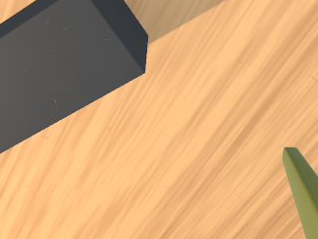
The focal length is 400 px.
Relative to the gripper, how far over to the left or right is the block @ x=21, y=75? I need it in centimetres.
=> left by 7.2cm
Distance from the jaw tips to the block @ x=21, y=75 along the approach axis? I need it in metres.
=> approx. 0.099m
